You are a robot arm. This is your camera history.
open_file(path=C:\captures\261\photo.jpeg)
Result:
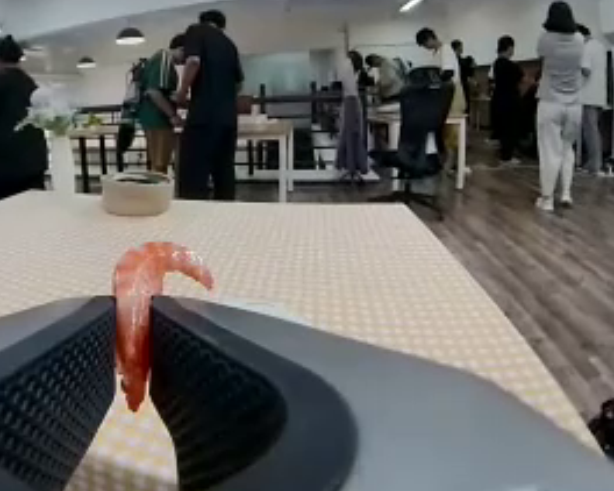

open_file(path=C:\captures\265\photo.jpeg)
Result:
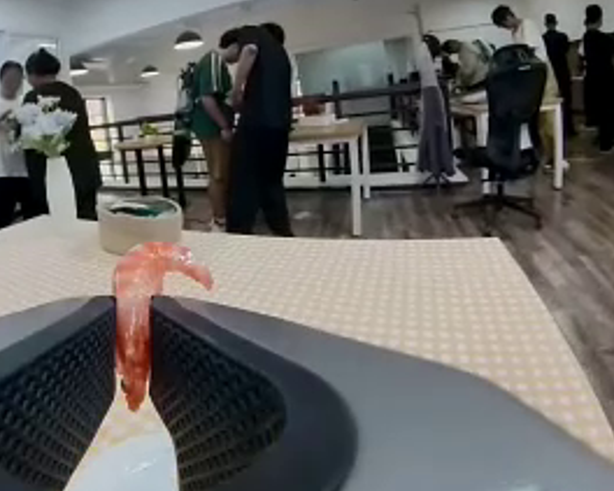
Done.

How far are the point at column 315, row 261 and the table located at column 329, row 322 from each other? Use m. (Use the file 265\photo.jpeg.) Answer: 0.18
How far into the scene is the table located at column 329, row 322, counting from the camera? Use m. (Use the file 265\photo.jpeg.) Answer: 0.52
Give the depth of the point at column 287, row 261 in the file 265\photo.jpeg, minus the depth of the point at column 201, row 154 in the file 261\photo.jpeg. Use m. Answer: -1.54
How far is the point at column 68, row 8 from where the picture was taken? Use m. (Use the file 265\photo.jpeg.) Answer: 3.26
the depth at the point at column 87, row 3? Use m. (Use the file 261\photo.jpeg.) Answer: 2.95
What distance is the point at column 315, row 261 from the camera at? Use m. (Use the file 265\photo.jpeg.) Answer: 0.69
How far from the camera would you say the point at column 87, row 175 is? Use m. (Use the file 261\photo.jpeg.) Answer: 3.18
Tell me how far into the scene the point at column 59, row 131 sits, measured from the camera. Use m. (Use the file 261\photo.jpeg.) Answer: 0.76
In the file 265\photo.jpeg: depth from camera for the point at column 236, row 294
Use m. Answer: 0.58
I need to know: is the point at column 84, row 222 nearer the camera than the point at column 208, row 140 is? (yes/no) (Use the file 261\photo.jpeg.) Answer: Yes.
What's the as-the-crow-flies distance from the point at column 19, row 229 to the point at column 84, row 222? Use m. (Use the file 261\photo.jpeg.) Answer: 0.17
